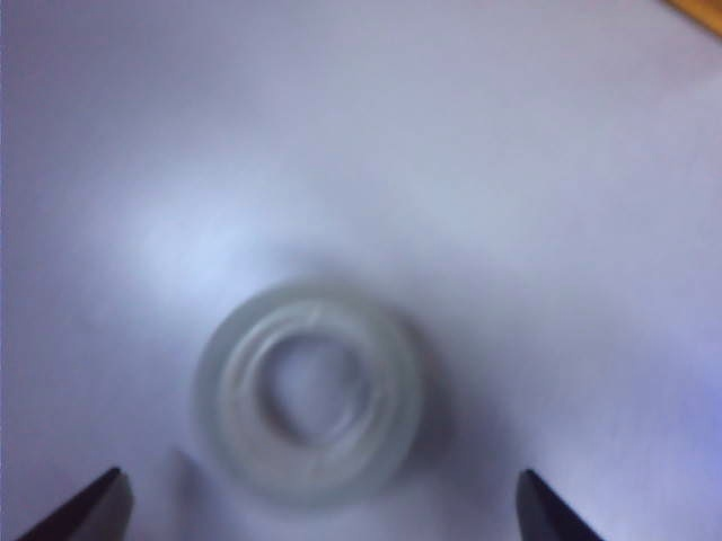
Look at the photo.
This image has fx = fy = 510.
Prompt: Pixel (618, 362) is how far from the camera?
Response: roughly 12.3 centimetres

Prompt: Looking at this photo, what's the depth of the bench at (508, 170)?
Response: roughly 12.6 centimetres

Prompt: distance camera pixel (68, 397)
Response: roughly 12.0 centimetres

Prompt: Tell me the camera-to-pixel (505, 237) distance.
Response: roughly 12.5 centimetres

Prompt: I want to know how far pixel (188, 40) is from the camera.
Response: roughly 12.7 centimetres

